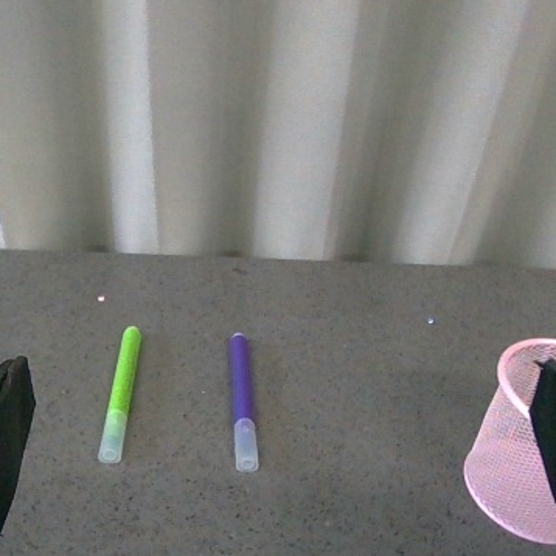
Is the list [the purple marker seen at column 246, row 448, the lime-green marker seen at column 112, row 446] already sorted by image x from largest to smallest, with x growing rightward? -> yes
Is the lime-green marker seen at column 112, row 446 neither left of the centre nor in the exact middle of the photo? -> no
